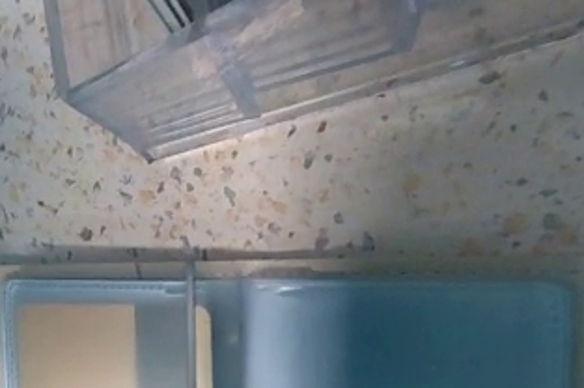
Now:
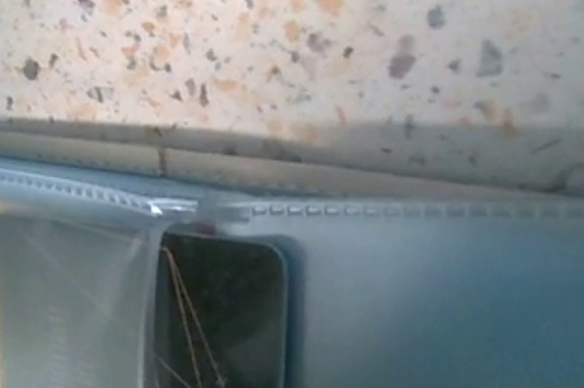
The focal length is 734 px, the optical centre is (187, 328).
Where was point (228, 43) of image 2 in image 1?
[219, 226]
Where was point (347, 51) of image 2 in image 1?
[290, 233]
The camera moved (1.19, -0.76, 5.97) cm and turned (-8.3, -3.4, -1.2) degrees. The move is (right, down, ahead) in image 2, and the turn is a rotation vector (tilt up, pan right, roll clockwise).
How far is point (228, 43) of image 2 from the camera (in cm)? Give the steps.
In image 1: (219, 226)
Lens distortion: small
Without the rotation = (219, 226) rotated by (8.3, 3.4, 1.2) degrees = (268, 115)
Disparity in y = 115 - 43 = 72 px
Pixels from centre = 115 - 328 = -213 px
Depth = (focal length * move down - pixels from centre * move ahead) / disparity = (734 * (-0.76) - (-213) * 5.97) / 72 = (-557.84 - (-1271.61)) / 72 = 713.77 / 72 = 9.9 cm
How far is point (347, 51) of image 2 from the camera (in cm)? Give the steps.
In image 1: (290, 233)
Lens distortion: small
Without the rotation = (290, 233) rotated by (8.3, 3.4, 1.2) degrees = (342, 123)
Disparity in y = 123 - 51 = 72 px
Pixels from centre = 123 - 328 = -205 px
Depth = (focal length * move down - pixels from centre * move ahead) / disparity = (734 * (-0.76) - (-205) * 5.97) / 72 = (-557.84 - (-1223.85)) / 72 = 666.01 / 72 = 9.3 cm
